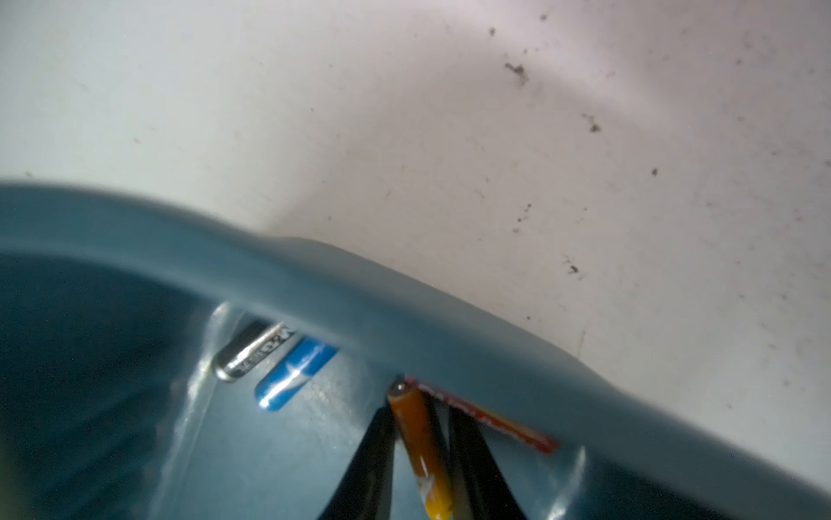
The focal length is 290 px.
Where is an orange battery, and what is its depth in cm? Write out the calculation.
Pixel: (419, 450)
Opposite edges: (408, 455), (440, 445)
Size in pixels = √((440 - 408)² + (455 - 445)²) = 34 px
Physical size ≈ 1.0 cm
Depth = focal length × physical size / size in pixels = 290 × 1.0 / 34 = 8.5 cm
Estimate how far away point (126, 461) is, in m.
0.088
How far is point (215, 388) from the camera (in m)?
0.091
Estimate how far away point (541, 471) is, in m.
0.096
